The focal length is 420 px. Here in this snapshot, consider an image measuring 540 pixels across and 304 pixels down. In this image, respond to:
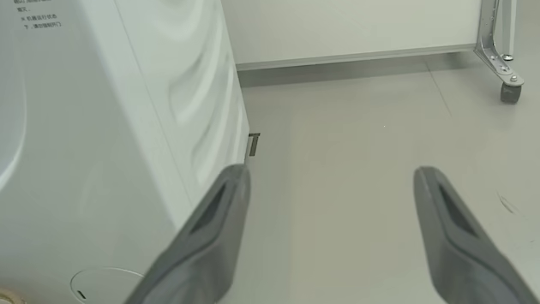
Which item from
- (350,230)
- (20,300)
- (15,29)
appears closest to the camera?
(15,29)

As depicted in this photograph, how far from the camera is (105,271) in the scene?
1.518ft

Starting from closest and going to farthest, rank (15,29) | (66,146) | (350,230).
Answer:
(15,29), (66,146), (350,230)

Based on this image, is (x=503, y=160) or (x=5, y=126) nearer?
(x=5, y=126)

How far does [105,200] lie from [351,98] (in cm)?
60.7

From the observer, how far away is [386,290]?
51.7cm

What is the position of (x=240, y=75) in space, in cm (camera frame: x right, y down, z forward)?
(-7.1, -18.7, 103.7)

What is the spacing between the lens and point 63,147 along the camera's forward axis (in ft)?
1.193

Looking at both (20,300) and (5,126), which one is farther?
(20,300)

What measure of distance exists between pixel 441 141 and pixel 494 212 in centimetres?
18.1

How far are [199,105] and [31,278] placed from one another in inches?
10.12

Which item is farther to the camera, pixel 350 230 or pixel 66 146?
pixel 350 230

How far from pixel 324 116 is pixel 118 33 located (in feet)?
1.841

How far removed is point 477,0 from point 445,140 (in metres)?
0.316

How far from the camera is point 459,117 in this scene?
30.51 inches

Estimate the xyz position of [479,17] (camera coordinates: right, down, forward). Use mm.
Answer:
(431, -279, 824)

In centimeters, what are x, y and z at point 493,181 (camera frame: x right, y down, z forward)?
(34.8, 4.6, 63.2)

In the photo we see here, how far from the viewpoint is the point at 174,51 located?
450 millimetres

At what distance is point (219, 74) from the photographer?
2.045ft

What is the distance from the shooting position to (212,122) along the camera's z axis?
0.569m

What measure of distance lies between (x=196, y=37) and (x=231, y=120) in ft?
0.598

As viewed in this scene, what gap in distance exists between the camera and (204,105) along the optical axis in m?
0.542

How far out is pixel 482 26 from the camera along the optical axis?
32.79 inches
